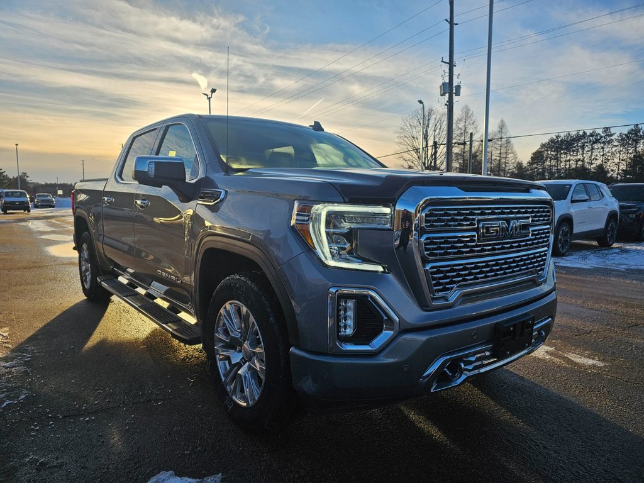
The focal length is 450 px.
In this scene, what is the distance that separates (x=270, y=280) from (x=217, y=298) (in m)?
0.58

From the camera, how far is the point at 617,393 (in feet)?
9.97

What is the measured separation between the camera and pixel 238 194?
257 centimetres

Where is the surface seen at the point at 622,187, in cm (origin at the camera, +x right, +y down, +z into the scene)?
(967, -173, 1439)

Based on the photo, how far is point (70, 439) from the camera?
95.7 inches

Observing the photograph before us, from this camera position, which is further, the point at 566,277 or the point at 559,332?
the point at 566,277

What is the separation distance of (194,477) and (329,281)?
115 cm

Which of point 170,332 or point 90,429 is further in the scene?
point 170,332

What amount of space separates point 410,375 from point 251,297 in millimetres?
891

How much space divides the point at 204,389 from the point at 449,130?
969 inches

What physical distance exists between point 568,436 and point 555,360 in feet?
4.16

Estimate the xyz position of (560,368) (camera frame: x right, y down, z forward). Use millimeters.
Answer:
(1841, 982, 3447)

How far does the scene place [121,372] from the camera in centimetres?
334

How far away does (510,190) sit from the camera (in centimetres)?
254

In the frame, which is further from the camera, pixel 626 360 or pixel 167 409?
pixel 626 360

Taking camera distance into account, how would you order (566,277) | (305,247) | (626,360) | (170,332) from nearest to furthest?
(305,247)
(170,332)
(626,360)
(566,277)

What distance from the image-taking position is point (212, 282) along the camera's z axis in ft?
9.53

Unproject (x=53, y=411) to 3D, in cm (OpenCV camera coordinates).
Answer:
(-164, 104, 274)

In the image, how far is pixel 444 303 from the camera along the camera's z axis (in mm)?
2082

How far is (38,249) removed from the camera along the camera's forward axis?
1050 cm

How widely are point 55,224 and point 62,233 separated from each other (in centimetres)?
583

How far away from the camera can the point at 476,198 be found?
2.22 m

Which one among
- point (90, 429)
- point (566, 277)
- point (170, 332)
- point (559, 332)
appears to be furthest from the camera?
point (566, 277)
